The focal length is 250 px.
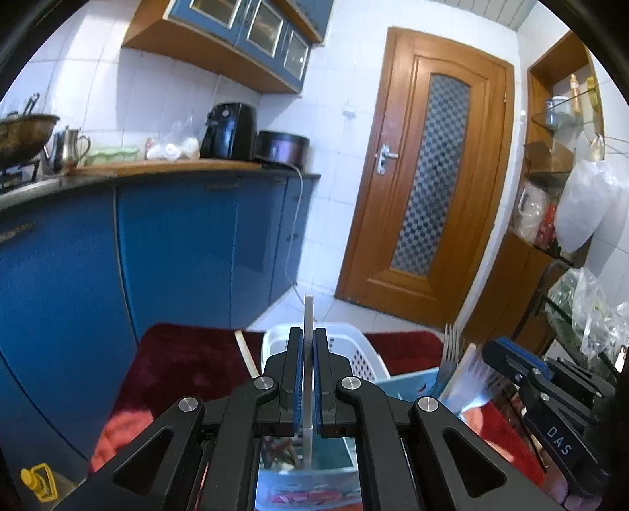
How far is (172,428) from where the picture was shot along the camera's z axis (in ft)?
0.161

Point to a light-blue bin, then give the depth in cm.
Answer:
(411, 386), 17.8 cm

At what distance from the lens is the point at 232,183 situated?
767 mm

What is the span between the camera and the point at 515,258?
910 millimetres

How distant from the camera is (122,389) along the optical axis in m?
0.209

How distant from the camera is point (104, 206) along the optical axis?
0.362m

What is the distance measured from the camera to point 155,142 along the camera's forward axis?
77.8 cm

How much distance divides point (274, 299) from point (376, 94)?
1.404 m

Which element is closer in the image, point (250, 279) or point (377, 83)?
point (250, 279)

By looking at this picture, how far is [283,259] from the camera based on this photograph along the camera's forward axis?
4.603 ft

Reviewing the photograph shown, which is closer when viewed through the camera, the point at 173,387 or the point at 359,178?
the point at 173,387

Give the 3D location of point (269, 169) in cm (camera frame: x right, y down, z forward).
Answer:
(-18.1, -35.4, 95.4)

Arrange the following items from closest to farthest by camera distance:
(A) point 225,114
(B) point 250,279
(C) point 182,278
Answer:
(C) point 182,278 → (A) point 225,114 → (B) point 250,279

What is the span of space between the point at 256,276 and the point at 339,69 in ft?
4.509

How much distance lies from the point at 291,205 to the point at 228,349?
103.1 centimetres

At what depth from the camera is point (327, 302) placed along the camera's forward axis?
5.270 ft

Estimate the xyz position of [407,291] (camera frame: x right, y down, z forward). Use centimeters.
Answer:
(59.8, 22.3, 149.1)

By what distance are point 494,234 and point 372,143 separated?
0.916 m

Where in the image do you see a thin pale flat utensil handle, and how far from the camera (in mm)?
[309, 313], 124 mm
